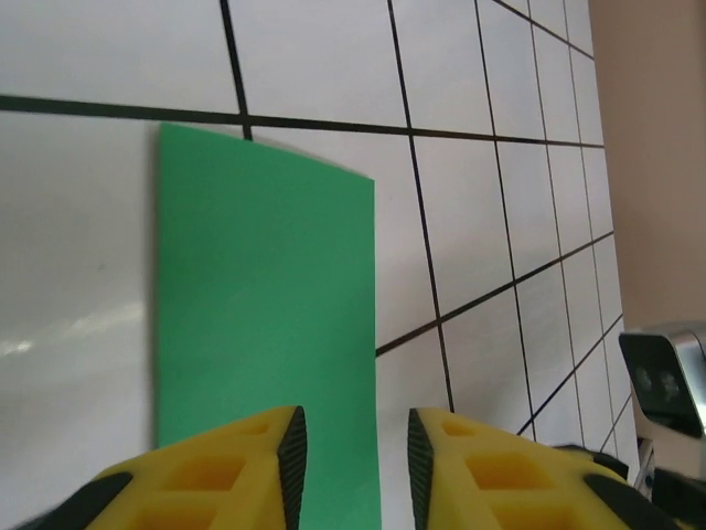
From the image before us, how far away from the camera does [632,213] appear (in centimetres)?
55.1

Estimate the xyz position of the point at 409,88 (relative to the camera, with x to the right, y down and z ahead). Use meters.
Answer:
(0.031, -0.093, 0.226)

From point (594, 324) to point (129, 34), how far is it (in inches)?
17.98

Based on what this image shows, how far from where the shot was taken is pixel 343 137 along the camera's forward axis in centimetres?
18.8

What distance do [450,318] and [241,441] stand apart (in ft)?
0.599

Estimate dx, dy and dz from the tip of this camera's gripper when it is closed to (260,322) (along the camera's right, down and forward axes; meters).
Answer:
(-0.033, -0.015, 0.058)

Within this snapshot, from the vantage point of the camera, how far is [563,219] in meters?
0.386

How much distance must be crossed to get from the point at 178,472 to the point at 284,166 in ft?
0.390

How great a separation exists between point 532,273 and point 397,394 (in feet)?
0.586

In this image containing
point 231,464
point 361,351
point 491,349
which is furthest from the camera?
point 491,349

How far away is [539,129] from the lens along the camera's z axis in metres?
0.358

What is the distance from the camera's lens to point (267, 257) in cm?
15.5

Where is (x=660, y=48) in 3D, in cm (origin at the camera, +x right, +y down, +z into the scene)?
(36.3, -25.8, 50.7)

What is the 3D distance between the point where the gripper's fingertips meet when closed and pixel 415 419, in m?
0.015

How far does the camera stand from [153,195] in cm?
12.8

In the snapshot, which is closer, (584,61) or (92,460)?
(92,460)

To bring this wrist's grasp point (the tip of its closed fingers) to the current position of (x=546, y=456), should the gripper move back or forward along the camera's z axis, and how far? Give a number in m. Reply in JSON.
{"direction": "back", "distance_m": 0.025}

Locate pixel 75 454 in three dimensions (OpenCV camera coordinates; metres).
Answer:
(-0.070, 0.047, 0.110)

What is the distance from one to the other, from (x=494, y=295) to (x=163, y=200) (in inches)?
8.49

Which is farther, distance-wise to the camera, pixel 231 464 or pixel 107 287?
pixel 107 287

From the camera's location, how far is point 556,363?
1.163 feet

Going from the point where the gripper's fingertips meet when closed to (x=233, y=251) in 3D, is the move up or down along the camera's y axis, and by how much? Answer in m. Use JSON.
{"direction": "up", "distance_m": 0.040}

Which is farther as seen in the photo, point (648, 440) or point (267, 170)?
point (648, 440)

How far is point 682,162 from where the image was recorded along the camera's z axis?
0.513 metres

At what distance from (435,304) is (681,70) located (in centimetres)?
49.7

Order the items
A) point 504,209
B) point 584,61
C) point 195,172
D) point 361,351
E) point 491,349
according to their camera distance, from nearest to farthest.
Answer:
1. point 195,172
2. point 361,351
3. point 491,349
4. point 504,209
5. point 584,61

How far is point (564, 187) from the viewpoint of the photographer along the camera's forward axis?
1.292 feet
